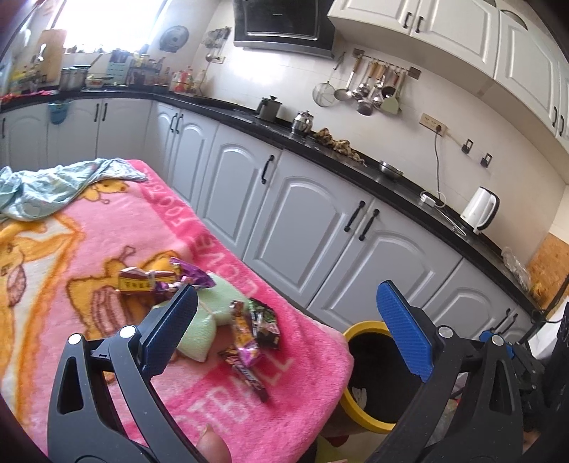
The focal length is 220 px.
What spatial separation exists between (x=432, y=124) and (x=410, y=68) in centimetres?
37.3

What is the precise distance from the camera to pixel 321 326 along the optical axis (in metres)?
0.340

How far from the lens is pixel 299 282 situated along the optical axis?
37.30 inches

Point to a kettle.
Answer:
(478, 210)

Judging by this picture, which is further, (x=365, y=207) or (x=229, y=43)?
(x=229, y=43)

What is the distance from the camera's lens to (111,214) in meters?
0.341

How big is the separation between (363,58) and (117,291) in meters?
1.541

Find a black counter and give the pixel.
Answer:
(361,177)

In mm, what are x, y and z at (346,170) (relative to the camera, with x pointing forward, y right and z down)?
(712, 212, -193)

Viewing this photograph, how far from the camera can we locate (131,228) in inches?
13.31

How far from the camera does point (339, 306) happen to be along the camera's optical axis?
872 millimetres

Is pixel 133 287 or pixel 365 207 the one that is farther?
pixel 365 207

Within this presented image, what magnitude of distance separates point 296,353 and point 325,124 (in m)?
1.296

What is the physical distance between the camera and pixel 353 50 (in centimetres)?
100.4

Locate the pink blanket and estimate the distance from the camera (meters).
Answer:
(107, 249), 0.273 meters

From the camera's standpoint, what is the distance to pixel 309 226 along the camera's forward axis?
0.857 m

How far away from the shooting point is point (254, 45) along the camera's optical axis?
125.9 cm

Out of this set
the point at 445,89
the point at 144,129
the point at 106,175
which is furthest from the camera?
the point at 144,129

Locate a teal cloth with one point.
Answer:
[46, 185]

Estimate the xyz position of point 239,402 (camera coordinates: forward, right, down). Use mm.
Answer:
(182, -51, 197)

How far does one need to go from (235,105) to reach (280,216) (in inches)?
40.78
